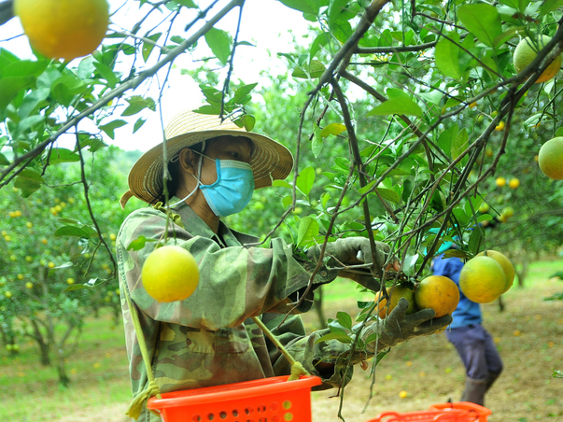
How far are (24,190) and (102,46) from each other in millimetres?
398

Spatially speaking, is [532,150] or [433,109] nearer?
[433,109]

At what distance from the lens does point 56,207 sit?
6.79 m

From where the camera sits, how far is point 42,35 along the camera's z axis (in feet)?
1.67

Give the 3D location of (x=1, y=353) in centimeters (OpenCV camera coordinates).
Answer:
(-574, 292, 1032)

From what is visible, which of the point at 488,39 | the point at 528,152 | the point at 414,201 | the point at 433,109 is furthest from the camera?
the point at 528,152

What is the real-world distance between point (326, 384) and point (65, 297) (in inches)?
246

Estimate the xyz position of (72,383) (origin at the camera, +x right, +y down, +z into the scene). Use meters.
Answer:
(-3.05, 2.51, 7.36)

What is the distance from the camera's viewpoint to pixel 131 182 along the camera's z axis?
1956 millimetres

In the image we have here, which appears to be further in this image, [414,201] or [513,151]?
[513,151]

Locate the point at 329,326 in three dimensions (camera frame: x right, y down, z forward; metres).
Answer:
(0.14, 0.34, 1.48)

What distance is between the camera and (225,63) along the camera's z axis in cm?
103

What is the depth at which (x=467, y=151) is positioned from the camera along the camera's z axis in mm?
1042

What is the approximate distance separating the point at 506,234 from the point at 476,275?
17.0ft

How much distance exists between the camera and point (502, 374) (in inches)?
231

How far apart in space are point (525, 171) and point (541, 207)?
0.68 meters

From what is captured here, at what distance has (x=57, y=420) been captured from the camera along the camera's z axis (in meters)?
5.44

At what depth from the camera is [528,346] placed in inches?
273

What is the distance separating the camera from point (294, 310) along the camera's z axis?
1.36 m

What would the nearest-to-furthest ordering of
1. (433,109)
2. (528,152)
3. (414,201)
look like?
(433,109), (414,201), (528,152)

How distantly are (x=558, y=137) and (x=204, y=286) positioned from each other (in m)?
0.98

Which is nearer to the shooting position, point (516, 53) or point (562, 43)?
point (562, 43)

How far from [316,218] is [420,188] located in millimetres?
321
